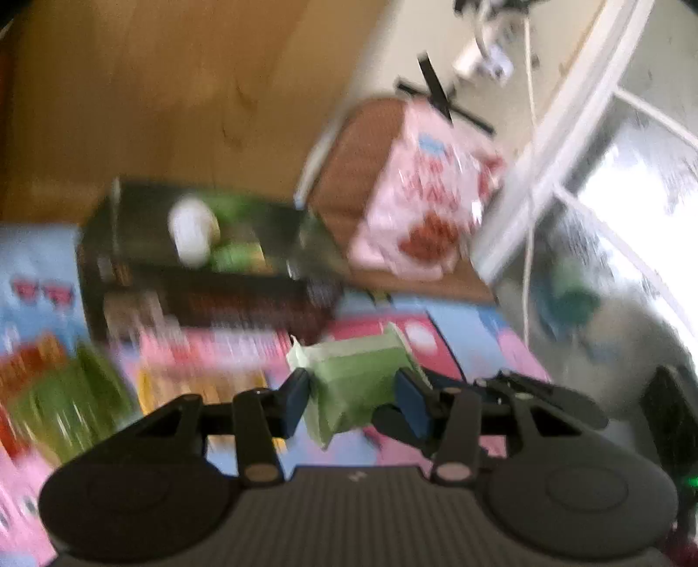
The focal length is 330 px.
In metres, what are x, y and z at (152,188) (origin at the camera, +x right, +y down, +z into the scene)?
(-0.181, -0.098, 0.233)

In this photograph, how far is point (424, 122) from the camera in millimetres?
330

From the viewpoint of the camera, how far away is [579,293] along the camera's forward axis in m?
0.507

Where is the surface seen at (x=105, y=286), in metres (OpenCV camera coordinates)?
(-0.155, -0.008, 0.156)

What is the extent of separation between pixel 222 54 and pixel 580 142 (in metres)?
0.610

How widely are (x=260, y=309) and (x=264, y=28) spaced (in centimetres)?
27.9

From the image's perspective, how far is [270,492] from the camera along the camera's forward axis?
5.3cm

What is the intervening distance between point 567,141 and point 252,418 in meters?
0.680

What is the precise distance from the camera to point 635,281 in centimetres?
41.0

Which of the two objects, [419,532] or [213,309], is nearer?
[419,532]

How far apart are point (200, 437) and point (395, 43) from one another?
432 millimetres

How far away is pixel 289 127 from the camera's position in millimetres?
336

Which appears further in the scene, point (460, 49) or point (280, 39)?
point (460, 49)

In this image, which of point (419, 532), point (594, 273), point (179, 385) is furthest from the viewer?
point (594, 273)

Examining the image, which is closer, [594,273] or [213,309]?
[213,309]

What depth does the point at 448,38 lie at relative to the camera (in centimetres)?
31.9

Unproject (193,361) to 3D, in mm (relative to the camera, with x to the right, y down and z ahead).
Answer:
(-110, 42, 196)

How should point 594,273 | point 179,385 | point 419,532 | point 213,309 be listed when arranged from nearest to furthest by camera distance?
point 419,532 < point 179,385 < point 213,309 < point 594,273

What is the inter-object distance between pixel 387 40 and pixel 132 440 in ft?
1.425

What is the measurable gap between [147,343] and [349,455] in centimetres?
16.2

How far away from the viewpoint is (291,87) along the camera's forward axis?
295 millimetres

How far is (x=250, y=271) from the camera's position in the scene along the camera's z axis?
198 mm

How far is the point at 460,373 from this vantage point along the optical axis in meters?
0.337
